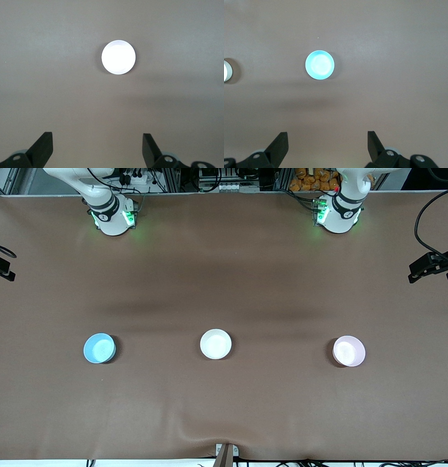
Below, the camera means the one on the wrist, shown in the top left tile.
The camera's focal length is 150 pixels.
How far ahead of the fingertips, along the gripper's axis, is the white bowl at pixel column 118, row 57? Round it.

About 16 inches, forward only.

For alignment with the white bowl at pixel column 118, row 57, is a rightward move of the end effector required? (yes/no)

Yes.

